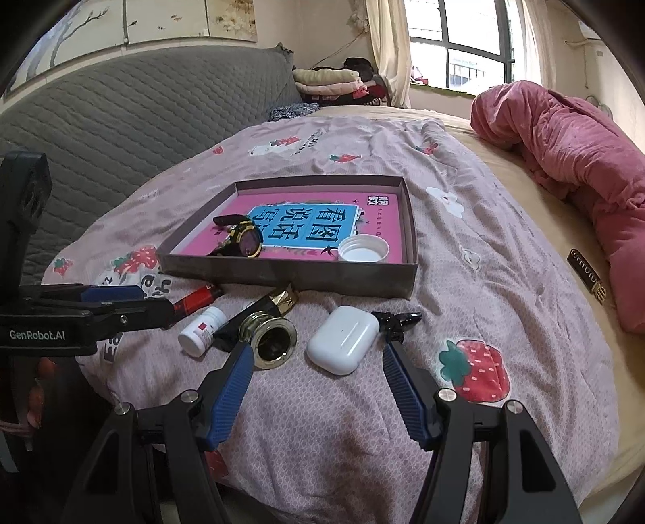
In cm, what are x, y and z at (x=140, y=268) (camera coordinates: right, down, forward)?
(-25.6, -2.0, 28.5)

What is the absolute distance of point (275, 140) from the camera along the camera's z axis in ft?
2.371

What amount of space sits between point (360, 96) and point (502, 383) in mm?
2045

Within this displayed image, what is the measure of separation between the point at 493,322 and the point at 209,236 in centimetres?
36.9

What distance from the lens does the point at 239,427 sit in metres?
0.153

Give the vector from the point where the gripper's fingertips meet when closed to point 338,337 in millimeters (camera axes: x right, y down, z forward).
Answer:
(13, 6, 57)

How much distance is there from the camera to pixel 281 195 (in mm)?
409

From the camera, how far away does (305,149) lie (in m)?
0.599

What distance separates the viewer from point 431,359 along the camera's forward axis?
167mm

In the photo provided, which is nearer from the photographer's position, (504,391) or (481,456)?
(481,456)

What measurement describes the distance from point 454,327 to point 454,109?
3007mm

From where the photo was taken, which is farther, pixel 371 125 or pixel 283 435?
pixel 371 125

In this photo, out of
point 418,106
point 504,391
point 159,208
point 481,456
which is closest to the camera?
point 481,456

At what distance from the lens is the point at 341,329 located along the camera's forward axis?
19.2 centimetres

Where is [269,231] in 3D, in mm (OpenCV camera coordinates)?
(-67, -66, 317)

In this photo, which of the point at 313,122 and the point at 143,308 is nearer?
the point at 143,308

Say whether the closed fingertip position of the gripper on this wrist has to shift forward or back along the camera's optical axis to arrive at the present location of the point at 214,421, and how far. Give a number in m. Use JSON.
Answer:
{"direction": "back", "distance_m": 0.063}

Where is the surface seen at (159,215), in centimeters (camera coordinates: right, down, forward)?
(-32.2, -13.3, 40.7)

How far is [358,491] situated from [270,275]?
0.201 m

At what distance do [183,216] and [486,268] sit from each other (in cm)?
48.3

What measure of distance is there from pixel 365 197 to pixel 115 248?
0.468 meters

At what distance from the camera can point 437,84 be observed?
87.09 inches

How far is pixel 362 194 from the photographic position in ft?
1.237

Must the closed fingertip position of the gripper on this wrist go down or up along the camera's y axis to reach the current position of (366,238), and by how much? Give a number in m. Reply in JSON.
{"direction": "up", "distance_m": 0.082}

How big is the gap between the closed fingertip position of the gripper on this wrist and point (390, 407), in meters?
0.072

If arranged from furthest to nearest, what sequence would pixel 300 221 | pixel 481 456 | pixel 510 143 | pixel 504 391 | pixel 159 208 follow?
1. pixel 510 143
2. pixel 159 208
3. pixel 300 221
4. pixel 504 391
5. pixel 481 456

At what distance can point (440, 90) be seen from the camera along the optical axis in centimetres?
188.9
